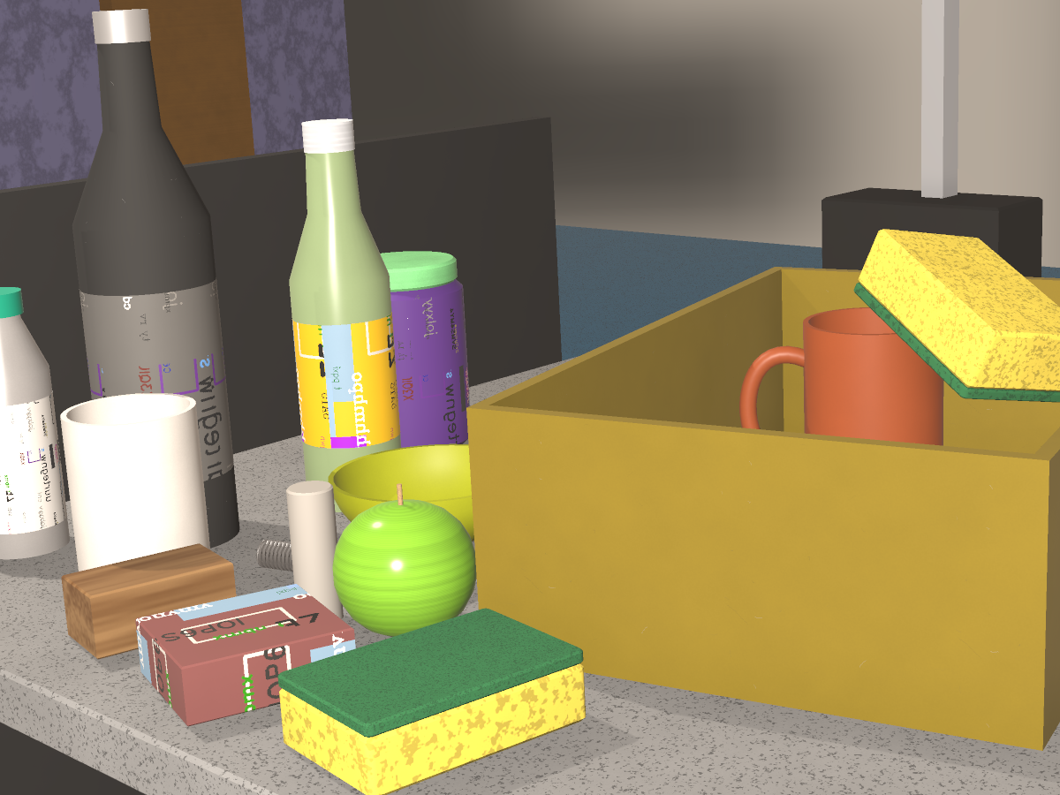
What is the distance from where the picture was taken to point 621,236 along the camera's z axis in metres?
6.798

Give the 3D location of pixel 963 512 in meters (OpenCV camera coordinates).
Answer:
(0.170, 0.045, 0.681)

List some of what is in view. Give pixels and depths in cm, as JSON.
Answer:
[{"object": "cylinder", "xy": [314, 540], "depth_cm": 84.7}, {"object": "sponge", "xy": [431, 700], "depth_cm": 68.6}]

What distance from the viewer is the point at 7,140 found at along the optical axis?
4818 mm

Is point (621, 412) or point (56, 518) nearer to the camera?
point (621, 412)

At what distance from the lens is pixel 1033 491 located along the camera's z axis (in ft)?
2.182

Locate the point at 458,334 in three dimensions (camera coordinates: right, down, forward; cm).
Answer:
(-4.7, -4.2, 115.0)

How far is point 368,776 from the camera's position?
26.46 inches

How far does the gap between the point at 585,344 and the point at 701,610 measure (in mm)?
4138

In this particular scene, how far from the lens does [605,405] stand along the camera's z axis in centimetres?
89.2

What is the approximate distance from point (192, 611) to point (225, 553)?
170 millimetres

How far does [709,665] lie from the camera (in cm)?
75.4

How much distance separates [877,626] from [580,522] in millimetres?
139

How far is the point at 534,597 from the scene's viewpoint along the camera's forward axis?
791 mm

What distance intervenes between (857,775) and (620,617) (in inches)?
5.45

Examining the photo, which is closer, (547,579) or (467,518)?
(547,579)

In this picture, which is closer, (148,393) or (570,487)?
(570,487)

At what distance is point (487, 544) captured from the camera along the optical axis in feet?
2.616
